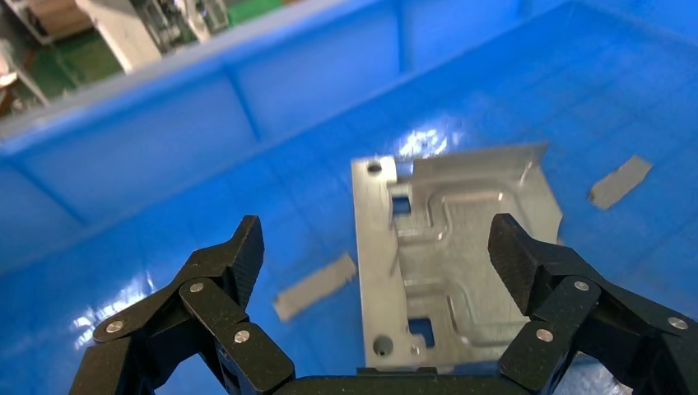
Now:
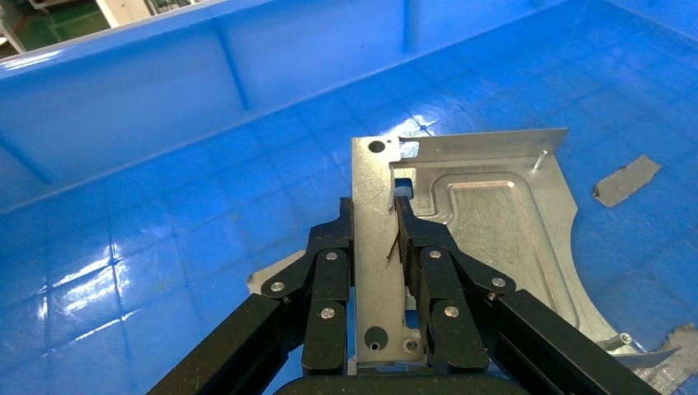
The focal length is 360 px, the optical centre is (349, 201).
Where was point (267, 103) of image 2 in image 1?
[276, 132]
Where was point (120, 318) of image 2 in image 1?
hidden
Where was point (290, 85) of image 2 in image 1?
[296, 114]
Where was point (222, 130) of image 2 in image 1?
[236, 161]
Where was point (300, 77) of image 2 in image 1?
[304, 106]
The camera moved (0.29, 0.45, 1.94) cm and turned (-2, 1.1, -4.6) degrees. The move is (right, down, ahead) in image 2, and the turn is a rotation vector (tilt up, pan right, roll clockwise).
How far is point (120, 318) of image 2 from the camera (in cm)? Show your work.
Match in image 1: hidden, so can't triangulate
Depth ≈ 22.0 cm
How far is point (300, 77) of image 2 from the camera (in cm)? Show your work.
Match in image 1: (304, 106)
Lens distortion: small
Without the rotation = (304, 106) rotated by (2, -1.1, 4.6) degrees = (305, 89)
Shift in y = 89 - 77 = 12 px
Pixels from centre = 89 - 201 = -112 px
Depth = (focal length · move down - pixels from centre · move ahead) / shift = (360 · 0.45 - (-112) · 1.94) / 12 = (162 - (-217.28)) / 12 = 379.28 / 12 = 31.6 cm
